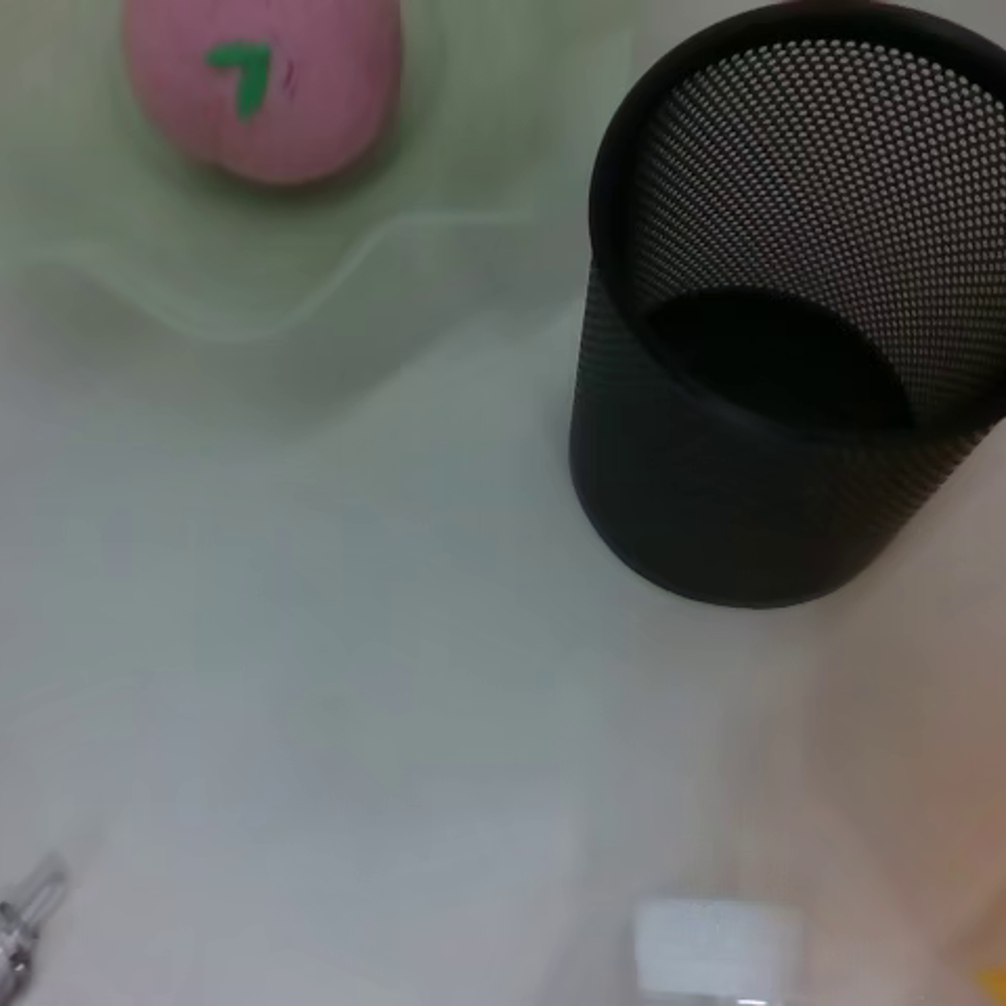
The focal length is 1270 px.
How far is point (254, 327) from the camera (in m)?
0.323
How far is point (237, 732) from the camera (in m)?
0.287
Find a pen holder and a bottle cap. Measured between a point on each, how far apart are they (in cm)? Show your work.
Pen holder: pixel (822, 313), depth ≈ 29.8 cm
Bottle cap: pixel (711, 948), depth ≈ 26.4 cm
Offset in the image plane ≈ 14.1 cm
Depth offset = 29.8 - 26.4 = 3.4 cm
Straight-line distance = √(offset in the image plane² + depth offset²) = √(14.1² + 3.4²) = 14.5 cm
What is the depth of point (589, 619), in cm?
29.1
